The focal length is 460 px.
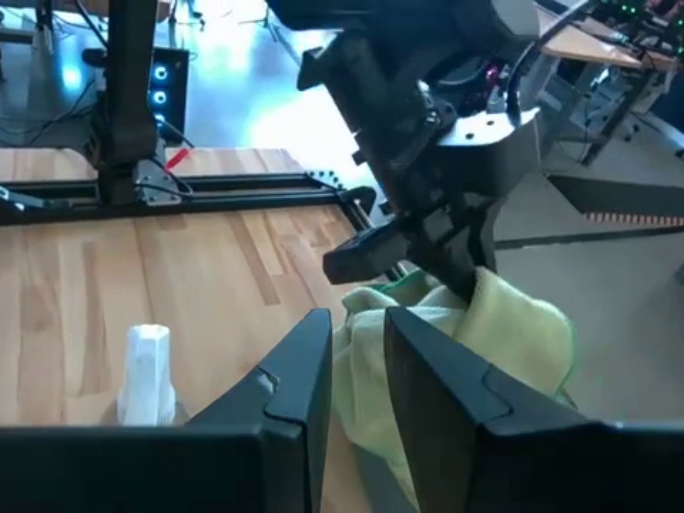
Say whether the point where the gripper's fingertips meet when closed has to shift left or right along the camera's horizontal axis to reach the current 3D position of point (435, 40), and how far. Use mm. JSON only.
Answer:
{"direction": "right", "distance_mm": 46}

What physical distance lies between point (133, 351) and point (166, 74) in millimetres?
2217

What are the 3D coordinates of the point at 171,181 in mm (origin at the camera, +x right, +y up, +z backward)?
(-268, 117, -719)

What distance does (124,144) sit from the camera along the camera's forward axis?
597mm

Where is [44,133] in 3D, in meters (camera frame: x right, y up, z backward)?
(-1.432, 0.593, -2.165)

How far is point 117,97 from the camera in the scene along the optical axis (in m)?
0.547

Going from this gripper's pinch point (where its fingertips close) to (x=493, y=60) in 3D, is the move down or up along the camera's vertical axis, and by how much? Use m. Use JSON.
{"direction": "up", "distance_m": 0.128}

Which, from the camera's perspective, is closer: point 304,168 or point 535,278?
point 304,168

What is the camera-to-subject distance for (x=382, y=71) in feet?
0.958

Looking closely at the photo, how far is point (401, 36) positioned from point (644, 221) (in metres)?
3.489

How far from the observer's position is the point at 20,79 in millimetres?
2458

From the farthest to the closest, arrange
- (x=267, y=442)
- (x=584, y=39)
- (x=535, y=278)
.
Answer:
(x=584, y=39) > (x=535, y=278) > (x=267, y=442)

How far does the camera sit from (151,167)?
2.307 feet

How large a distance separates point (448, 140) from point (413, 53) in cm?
5.5

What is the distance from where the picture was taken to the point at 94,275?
23.13 inches

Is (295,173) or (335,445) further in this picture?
(295,173)

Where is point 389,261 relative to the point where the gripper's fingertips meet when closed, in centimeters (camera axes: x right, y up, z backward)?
(2.1, 1.5, -16.5)

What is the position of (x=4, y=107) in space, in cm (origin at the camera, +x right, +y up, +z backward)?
(-168.0, 74.1, -222.7)

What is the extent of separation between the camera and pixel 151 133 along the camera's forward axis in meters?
0.609

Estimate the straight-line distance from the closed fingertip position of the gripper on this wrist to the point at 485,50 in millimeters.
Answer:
210

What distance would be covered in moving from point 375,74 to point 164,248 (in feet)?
1.532

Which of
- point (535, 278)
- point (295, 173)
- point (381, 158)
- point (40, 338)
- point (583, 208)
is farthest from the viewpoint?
point (583, 208)

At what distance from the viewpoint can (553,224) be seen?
2.795m

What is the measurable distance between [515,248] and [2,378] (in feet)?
7.924

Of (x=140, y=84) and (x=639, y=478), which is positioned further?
(x=140, y=84)

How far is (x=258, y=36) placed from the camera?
3974 millimetres

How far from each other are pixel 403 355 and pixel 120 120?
1.941ft
